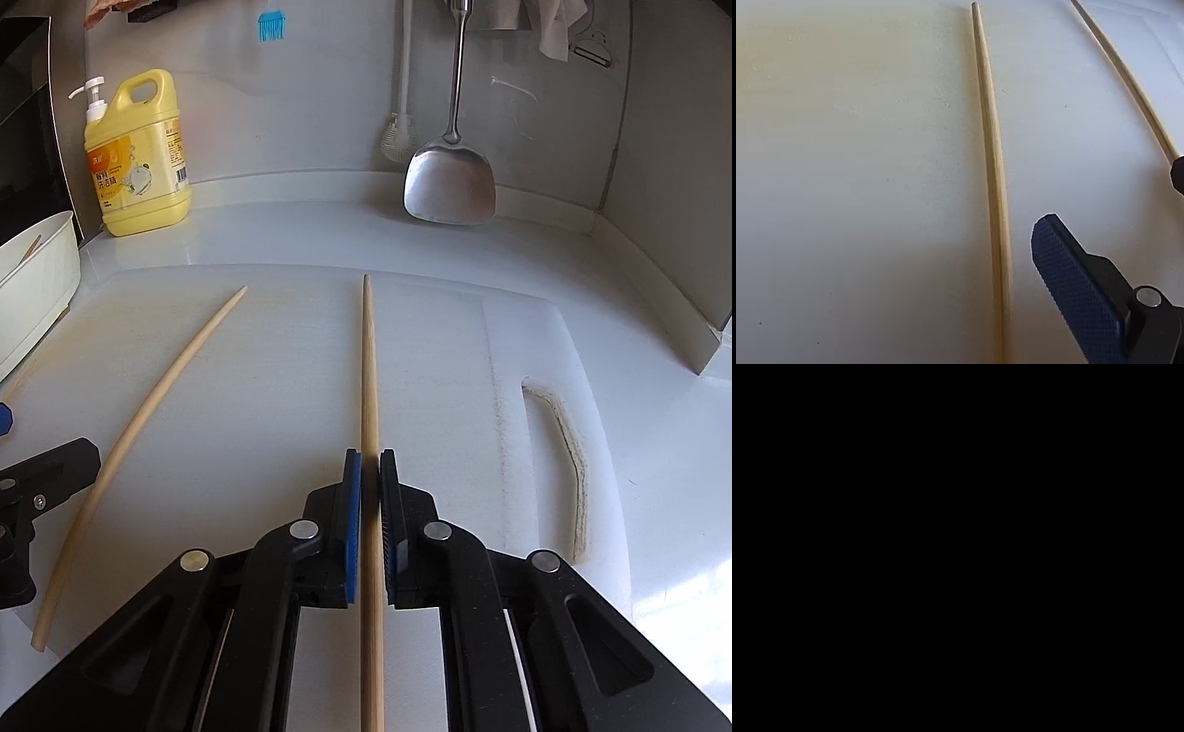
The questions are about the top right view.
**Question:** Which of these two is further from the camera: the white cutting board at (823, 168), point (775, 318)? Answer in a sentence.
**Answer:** As for the white cutting board at (823, 168) and point (775, 318), the farther away is the white cutting board at (823, 168).

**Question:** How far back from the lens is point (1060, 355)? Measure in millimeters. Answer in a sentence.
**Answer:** The depth of point (1060, 355) is 126 millimeters.

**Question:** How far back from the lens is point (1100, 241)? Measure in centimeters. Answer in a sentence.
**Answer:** Point (1100, 241) appears at a camera distance of 15.2 centimeters.

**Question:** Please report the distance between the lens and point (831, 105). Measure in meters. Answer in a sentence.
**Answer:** The range from the camera to point (831, 105) is 0.153 meters.

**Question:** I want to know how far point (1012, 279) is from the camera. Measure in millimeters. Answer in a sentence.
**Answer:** Point (1012, 279) appears at a camera distance of 135 millimeters.

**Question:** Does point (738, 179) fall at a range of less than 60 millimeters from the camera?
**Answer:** no

